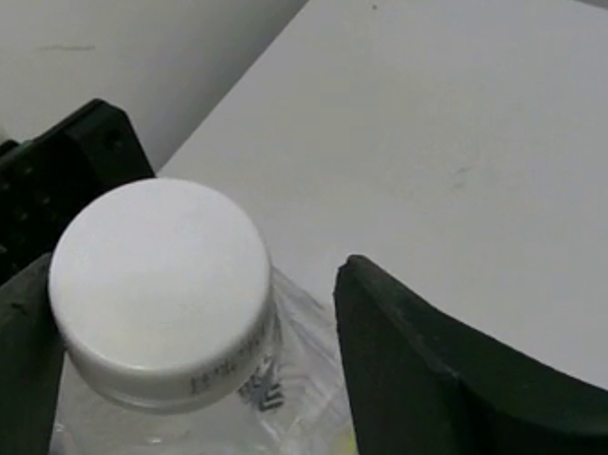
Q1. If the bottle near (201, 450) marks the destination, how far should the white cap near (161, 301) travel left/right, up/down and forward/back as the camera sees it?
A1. right 0.6 cm, down 4.0 cm, forward 3.5 cm

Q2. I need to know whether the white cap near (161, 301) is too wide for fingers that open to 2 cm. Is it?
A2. yes

